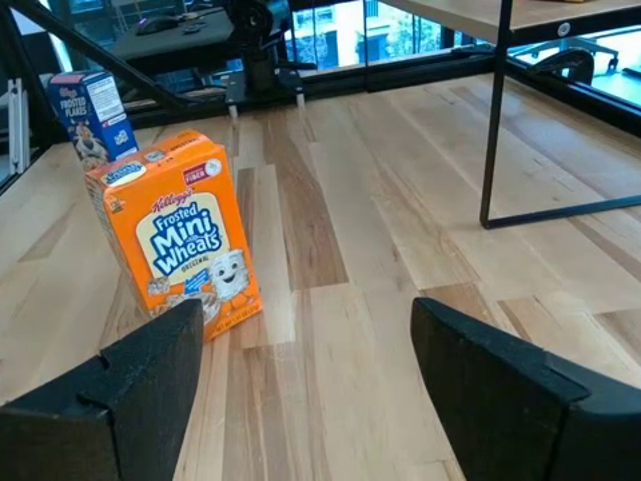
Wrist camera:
### Range to the orange box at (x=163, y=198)?
Around 0.236 m

### Is the robot's tool lined up with the orange box, allowing 0.04 m of error?
No

